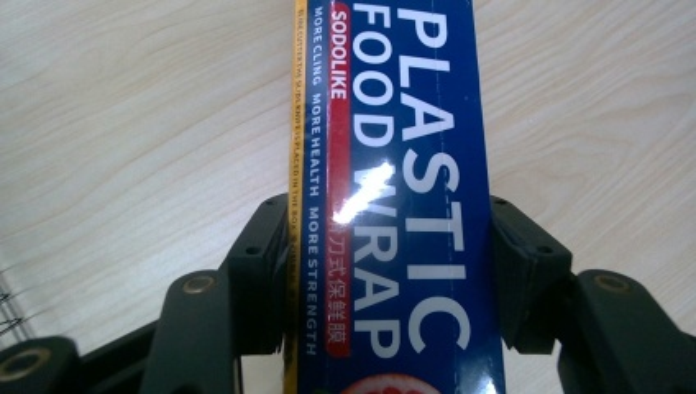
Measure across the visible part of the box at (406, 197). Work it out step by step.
Physical size: about 5.0 cm
Endpoints: (291, 197), (488, 197)
Size in the image = 488 - 291 = 197 px
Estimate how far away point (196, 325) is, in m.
0.058
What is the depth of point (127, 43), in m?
0.185
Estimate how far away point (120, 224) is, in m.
0.177
